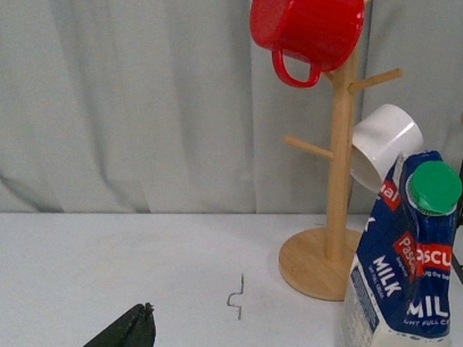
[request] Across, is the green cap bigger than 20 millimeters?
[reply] yes
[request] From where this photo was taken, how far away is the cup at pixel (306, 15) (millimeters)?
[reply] 328 millimeters
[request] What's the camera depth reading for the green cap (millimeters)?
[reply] 264 millimeters
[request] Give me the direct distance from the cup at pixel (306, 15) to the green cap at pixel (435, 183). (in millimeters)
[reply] 159 millimeters
